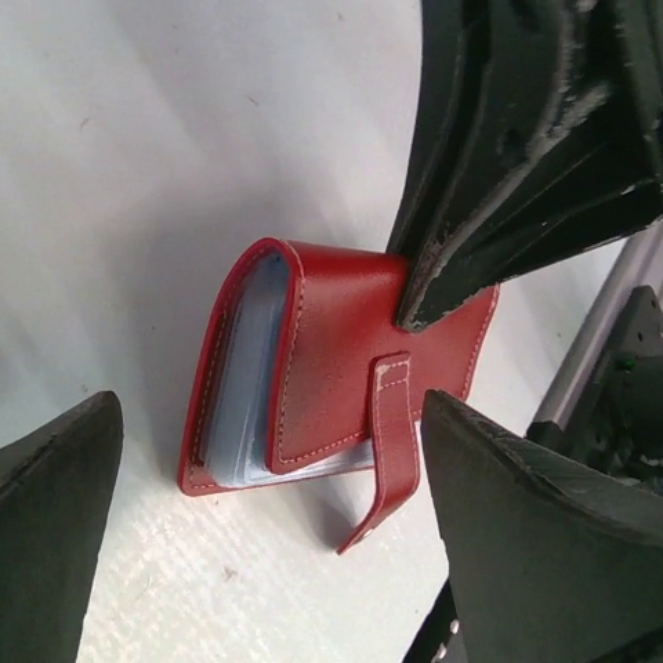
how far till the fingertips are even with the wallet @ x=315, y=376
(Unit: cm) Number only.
1.6
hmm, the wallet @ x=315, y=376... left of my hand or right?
right
